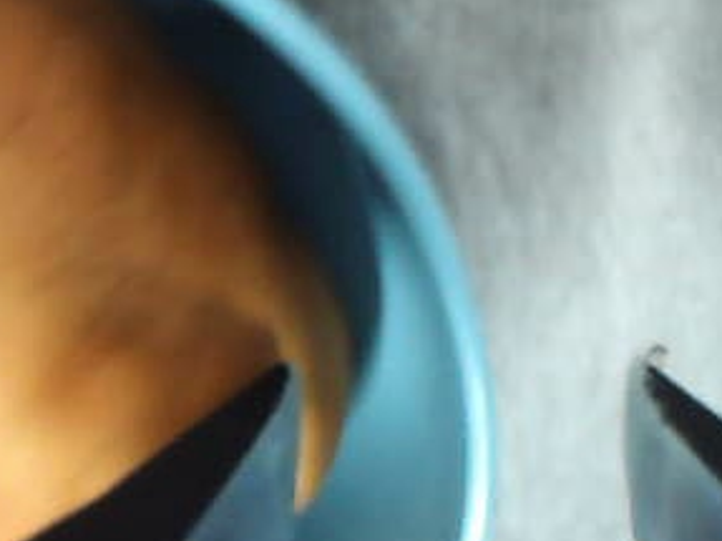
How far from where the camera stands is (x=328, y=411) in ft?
0.462

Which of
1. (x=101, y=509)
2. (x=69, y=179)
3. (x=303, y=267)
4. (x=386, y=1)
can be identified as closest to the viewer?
(x=101, y=509)

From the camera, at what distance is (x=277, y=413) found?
0.384ft

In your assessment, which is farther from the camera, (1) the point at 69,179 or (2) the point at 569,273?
(2) the point at 569,273

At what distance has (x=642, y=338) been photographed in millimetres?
176

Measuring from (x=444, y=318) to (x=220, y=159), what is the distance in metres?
0.032

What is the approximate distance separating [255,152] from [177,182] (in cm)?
1.8

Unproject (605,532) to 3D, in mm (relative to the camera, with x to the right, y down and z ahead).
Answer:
(40, 43, 189)

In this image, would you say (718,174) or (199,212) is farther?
(718,174)

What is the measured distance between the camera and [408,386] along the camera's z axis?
0.152m

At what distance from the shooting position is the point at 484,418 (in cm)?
12.9

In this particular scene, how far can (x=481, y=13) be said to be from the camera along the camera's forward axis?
0.534 feet

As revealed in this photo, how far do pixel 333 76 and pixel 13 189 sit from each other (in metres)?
0.036

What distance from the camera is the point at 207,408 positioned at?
125mm

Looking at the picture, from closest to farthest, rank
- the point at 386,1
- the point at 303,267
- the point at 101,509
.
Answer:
the point at 101,509, the point at 303,267, the point at 386,1

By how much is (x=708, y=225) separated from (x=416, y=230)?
59 mm

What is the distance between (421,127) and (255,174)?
39 mm

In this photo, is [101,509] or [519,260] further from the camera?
[519,260]

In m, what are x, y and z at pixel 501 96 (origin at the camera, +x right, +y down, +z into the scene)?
(0.021, -0.026, 0.167)

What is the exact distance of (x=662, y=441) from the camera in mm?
113

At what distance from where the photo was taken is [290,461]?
12.2cm

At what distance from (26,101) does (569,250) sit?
0.087 m

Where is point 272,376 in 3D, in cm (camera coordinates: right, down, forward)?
(-0.9, 1.1, 12.6)
